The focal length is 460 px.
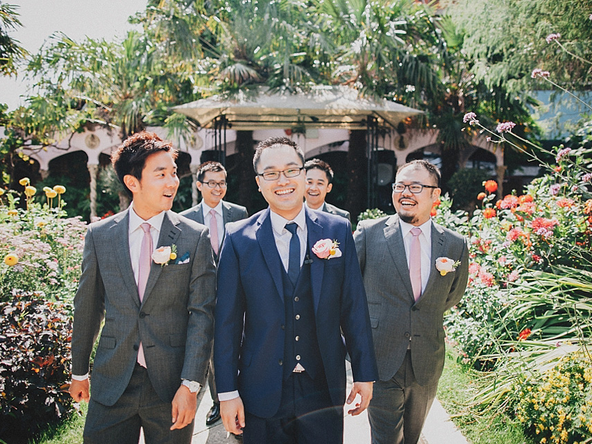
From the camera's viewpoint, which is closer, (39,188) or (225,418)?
(225,418)

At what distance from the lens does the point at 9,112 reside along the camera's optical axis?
41.1ft

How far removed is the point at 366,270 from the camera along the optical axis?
289 cm

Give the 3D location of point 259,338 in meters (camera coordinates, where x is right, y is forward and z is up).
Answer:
(-0.16, 2.07, -0.52)

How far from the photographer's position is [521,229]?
4742 millimetres

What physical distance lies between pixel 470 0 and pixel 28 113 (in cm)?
992

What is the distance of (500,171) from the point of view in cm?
1273

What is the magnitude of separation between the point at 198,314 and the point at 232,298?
0.32 metres

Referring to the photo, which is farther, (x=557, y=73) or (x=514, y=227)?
(x=557, y=73)

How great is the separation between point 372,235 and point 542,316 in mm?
2029

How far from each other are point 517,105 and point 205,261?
440 inches

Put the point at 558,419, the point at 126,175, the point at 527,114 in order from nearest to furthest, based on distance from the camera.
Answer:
1. the point at 126,175
2. the point at 558,419
3. the point at 527,114

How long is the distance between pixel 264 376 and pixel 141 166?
1.20m

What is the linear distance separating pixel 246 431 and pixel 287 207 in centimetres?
103

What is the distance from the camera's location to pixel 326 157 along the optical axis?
15101mm

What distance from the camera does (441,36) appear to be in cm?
1099

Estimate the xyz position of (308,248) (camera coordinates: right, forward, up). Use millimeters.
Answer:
(59, 2171, -123)

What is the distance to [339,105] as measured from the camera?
8.98 metres

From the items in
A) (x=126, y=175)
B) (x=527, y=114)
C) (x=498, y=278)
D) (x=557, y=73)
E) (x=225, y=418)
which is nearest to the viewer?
(x=225, y=418)

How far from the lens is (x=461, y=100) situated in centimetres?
1190

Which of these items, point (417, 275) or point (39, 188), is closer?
point (417, 275)

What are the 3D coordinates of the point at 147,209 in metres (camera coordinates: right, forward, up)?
(-0.78, 2.43, 0.07)

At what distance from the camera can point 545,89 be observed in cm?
785
